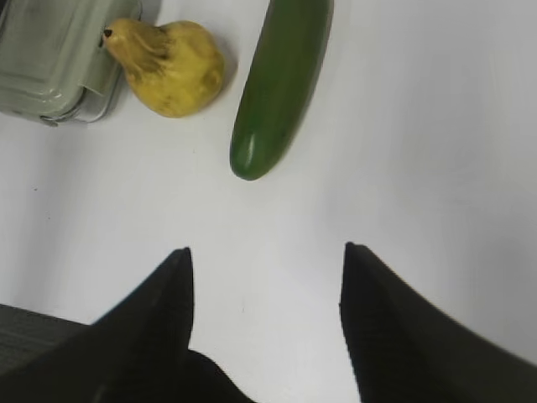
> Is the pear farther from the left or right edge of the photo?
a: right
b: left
a
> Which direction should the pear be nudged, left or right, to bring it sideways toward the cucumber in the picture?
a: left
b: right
b
